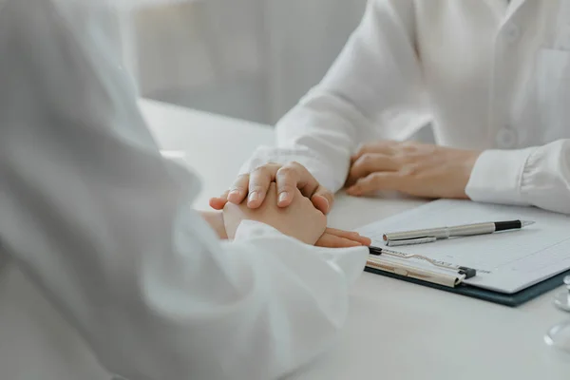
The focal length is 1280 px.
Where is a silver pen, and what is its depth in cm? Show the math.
Location: (450, 232)
Edges: (384, 239), (532, 222)
Apparent size = √((532 - 384)² + (239 - 222)²) = 149 px
Actual size ≈ 12.6 cm
Depth = focal length × actual size / apparent size = 1280 × 12.6 / 149 = 108.2 cm
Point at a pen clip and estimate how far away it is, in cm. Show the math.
Location: (410, 241)
Edges: (385, 243), (436, 238)
Apparent size = √((436 - 385)² + (243 - 238)²) = 51 px
Actual size ≈ 4.3 cm
Depth = focal length × actual size / apparent size = 1280 × 4.3 / 51 = 107.9 cm
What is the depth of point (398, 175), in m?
1.251
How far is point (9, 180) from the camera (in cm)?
80.1
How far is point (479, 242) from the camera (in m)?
1.077
